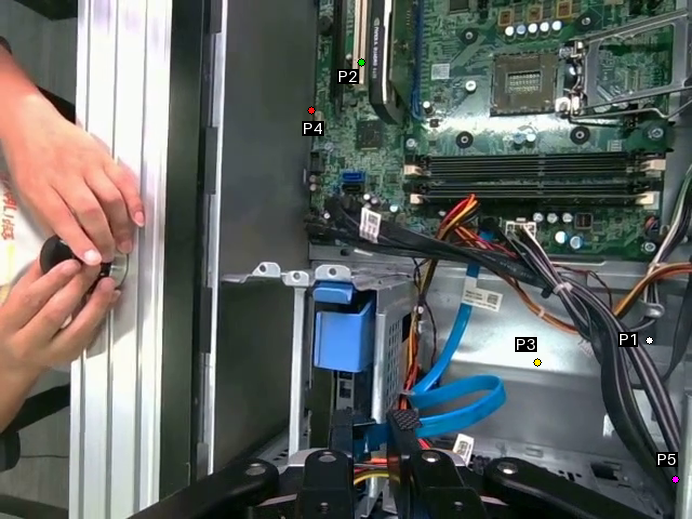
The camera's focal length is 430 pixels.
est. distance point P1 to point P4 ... 11.1 in
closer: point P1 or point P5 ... Point P5
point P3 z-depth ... 12.2 in
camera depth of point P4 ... 13.5 in
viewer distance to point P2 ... 12.6 in
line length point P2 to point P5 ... 12.0 in
